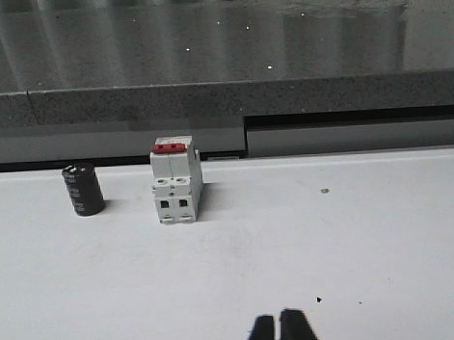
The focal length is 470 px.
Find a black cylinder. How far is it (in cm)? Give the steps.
Position in the image: (80, 177)
Edge pixels: (76, 164), (91, 215)
Apparent span = sqrt((91 - 76)^2 + (215 - 164)^2) = 53 px
Actual span: about 5.2 cm
Distance = focal length * actual span / apparent span = 470 * 5.2 / 53 = 46.1 cm
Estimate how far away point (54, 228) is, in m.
0.461
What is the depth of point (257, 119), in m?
0.576
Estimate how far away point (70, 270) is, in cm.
40.3
